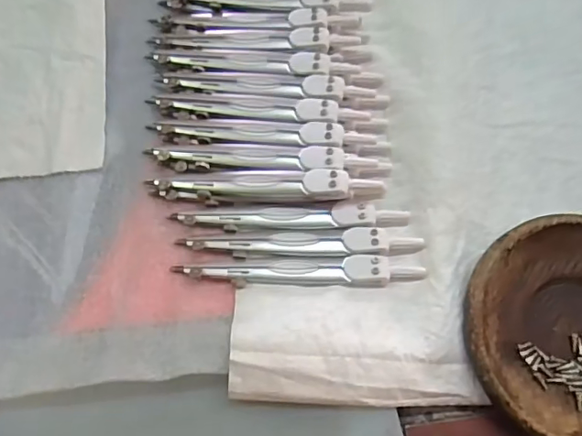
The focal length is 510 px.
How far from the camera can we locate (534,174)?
0.294 m

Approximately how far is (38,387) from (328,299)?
0.144 meters

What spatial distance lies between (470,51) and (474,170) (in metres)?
0.083

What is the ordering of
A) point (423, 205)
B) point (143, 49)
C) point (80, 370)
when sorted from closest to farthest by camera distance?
1. point (80, 370)
2. point (423, 205)
3. point (143, 49)

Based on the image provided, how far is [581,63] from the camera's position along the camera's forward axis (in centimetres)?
32.4

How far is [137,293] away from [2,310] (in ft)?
0.229

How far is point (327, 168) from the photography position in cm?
27.8

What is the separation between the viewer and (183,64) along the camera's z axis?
316 mm

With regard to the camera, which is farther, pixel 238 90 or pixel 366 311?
pixel 238 90

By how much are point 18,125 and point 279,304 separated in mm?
187

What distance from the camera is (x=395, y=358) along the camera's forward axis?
247 mm

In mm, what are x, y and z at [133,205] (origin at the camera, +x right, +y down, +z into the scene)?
(-89, -7, 289)

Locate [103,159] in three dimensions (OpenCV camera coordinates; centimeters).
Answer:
(-10.9, -3.4, 29.8)

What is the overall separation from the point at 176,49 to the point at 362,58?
0.116 m

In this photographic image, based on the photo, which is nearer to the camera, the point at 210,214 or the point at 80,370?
the point at 80,370

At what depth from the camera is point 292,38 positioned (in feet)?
1.031

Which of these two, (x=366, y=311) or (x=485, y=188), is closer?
(x=366, y=311)

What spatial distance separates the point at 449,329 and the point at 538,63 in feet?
0.600

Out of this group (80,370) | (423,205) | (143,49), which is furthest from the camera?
(143,49)

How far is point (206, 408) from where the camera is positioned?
238mm

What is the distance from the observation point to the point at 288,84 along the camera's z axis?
30.3 cm

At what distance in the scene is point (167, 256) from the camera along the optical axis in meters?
0.278

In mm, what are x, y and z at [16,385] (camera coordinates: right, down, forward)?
(-130, 79, 242)
